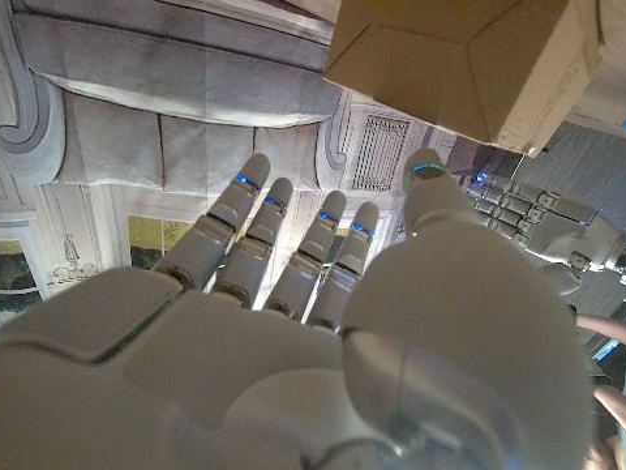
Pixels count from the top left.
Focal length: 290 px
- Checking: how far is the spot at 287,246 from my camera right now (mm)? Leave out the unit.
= 857
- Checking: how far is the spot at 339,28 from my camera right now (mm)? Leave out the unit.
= 226
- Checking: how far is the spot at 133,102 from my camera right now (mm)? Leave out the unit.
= 562
